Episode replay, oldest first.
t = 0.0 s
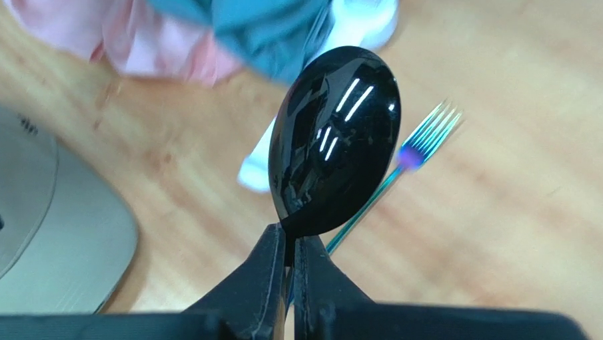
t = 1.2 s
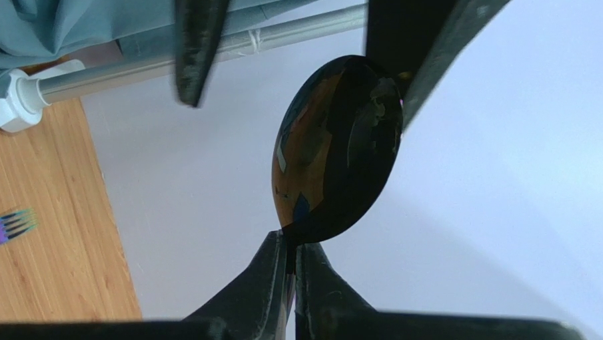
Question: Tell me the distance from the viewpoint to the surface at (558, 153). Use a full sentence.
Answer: The surface at (558, 153) has a depth from the camera of 72 cm.

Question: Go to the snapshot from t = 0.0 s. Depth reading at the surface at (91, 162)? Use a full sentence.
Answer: The surface at (91, 162) appears at a camera distance of 38 cm.

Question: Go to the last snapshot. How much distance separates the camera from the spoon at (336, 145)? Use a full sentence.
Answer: As far as I can tell, the spoon at (336, 145) is 11 cm from the camera.

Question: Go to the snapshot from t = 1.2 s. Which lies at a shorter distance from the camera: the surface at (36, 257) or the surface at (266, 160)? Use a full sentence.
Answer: Comparing how far the surface at (36, 257) and the surface at (266, 160) are from the camera, the nearer is the surface at (36, 257).

